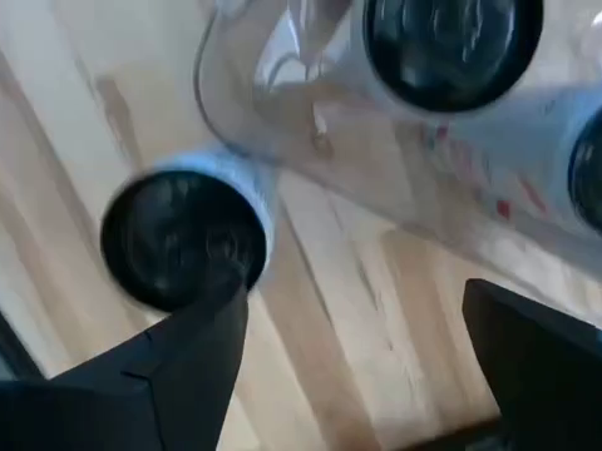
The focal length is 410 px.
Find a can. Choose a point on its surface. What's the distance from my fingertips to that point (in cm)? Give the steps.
Where the fingertips would meet: at (362, 295), depth ~ 10.9 cm
Can: at (595, 155), depth ~ 13.5 cm
Ahead = object depth - fingertip depth = 13.5 - 10.9 = 2.6 cm
Right of the fingertips ~ 8.0 cm
Down from the fingertips ~ -4.2 cm
Straight-line distance = sqrt(ahead**2 + right**2 + down**2) = sqrt(2.6**2 + 8.0**2 + (-4.2)**2) = 9.4 cm
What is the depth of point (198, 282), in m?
0.141
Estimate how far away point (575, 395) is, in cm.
6.6
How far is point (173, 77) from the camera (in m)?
0.264
